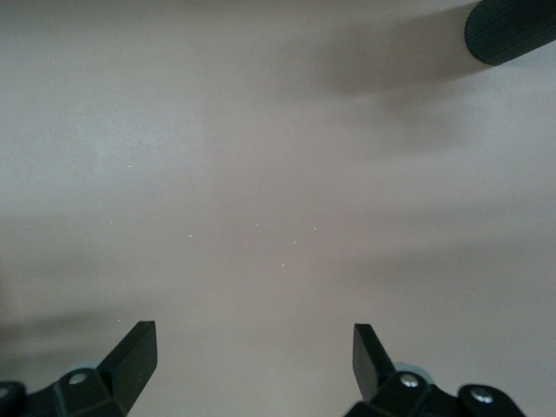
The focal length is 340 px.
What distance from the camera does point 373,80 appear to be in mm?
492

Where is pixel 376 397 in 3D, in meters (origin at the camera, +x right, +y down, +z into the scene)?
(0.029, 0.056, 0.100)

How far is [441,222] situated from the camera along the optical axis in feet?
1.720

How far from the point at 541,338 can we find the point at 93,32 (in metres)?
0.855

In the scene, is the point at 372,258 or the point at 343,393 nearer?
the point at 372,258

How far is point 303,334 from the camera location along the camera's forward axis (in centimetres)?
56.2

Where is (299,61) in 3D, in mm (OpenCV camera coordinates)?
(28, -218, 491)

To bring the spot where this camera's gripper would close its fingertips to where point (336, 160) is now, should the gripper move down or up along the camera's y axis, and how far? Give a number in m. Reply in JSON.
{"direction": "up", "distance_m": 0.135}

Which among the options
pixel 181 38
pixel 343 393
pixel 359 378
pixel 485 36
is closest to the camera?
pixel 359 378

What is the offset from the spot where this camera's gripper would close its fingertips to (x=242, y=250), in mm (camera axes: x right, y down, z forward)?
(-49, 6, 376)

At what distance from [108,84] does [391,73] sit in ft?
1.386

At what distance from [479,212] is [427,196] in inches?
3.40

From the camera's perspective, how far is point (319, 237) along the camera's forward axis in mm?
533

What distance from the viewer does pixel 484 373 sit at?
565 millimetres

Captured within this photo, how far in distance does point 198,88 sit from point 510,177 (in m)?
0.493

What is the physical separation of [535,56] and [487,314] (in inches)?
15.69

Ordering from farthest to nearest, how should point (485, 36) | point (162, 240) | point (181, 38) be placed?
point (162, 240) > point (181, 38) > point (485, 36)

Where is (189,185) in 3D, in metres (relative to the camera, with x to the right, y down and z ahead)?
(-0.141, -0.038, 0.525)

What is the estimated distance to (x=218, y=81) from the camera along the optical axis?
49.8cm

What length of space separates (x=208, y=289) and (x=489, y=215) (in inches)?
18.17

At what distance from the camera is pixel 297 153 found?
513mm

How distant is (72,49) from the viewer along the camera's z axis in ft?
1.626

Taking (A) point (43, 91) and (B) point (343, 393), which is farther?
(B) point (343, 393)

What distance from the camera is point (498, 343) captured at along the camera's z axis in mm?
556

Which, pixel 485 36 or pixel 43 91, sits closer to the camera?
pixel 485 36

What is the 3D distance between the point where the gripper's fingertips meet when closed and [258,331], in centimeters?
42.5

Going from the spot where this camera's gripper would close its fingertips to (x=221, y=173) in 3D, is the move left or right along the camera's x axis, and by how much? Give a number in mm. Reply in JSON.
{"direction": "left", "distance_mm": 79}
